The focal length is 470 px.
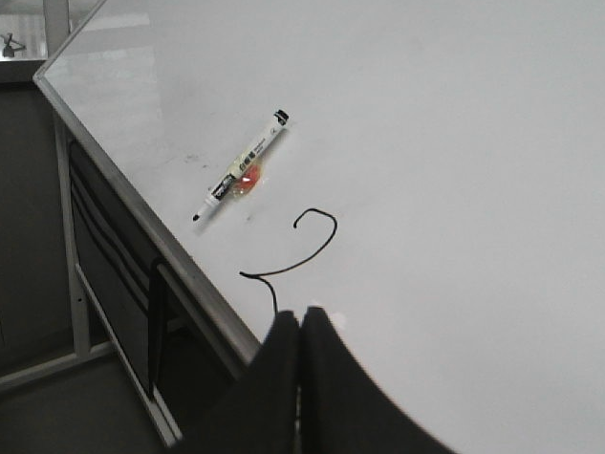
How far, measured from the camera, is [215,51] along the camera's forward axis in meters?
0.588

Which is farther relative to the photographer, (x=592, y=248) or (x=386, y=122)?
(x=386, y=122)

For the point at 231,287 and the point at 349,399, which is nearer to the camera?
the point at 349,399

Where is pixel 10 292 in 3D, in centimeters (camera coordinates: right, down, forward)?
(-68.9, 15.5, 112.4)

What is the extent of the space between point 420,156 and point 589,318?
0.550 ft

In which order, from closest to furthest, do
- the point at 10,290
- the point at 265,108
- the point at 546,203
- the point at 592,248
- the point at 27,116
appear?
the point at 592,248 → the point at 546,203 → the point at 265,108 → the point at 27,116 → the point at 10,290

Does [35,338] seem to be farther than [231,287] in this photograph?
Yes

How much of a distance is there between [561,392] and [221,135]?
0.392 meters

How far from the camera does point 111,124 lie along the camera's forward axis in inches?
25.03

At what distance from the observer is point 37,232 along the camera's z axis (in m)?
1.058

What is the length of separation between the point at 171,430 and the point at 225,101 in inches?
20.61

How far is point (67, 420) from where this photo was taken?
1203mm

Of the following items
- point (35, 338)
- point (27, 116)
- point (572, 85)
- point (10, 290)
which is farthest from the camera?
point (35, 338)

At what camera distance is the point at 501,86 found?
1.215 feet

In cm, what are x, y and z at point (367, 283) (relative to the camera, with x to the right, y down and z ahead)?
(4.9, 4.2, 35.3)

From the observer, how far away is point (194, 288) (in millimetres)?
431

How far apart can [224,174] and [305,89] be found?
4.92 inches

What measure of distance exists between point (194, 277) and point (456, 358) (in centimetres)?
24.5

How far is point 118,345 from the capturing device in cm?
90.7

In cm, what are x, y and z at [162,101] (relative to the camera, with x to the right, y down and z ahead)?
(-17.9, -16.0, 59.9)

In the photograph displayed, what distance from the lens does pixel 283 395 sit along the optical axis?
76 millimetres

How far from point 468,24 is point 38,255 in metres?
1.045

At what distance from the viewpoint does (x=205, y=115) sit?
0.542 m
